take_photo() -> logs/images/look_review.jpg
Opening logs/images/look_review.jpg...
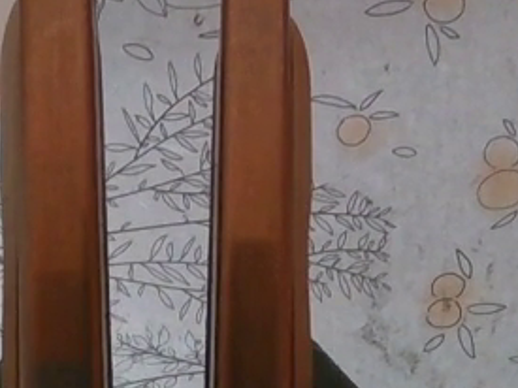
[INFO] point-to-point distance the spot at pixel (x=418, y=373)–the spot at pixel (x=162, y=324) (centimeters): 7.2
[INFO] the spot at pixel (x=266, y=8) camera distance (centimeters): 7.2
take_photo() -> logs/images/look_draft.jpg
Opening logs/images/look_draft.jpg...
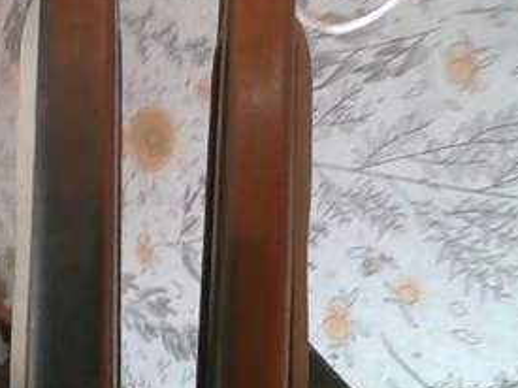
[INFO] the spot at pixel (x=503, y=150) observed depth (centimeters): 30.2
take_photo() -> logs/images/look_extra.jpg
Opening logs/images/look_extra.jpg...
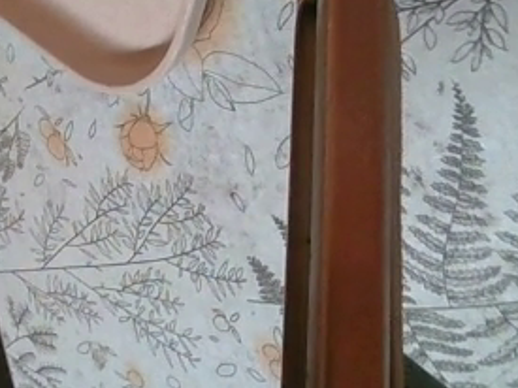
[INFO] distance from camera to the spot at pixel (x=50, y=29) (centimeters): 22.3
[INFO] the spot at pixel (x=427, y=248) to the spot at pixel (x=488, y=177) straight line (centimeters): 2.6
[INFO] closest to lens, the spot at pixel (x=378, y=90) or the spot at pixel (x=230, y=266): spot at pixel (x=378, y=90)
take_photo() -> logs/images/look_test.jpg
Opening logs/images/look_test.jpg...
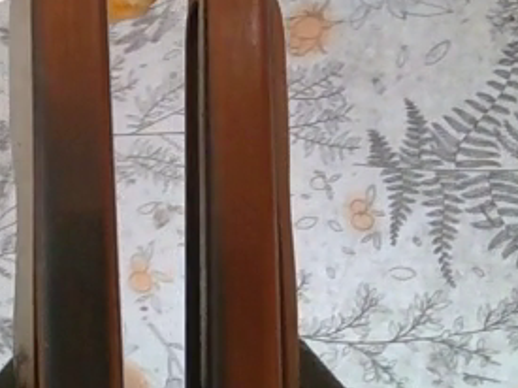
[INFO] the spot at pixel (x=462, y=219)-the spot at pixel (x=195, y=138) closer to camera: spot at pixel (x=195, y=138)
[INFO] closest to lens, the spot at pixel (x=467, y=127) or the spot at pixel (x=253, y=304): spot at pixel (x=253, y=304)
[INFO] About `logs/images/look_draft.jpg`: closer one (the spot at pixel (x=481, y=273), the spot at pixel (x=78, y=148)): spot at pixel (x=78, y=148)
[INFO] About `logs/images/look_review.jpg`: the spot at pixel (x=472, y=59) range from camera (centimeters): 18.6
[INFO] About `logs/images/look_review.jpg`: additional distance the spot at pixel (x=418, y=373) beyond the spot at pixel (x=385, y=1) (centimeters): 3.8
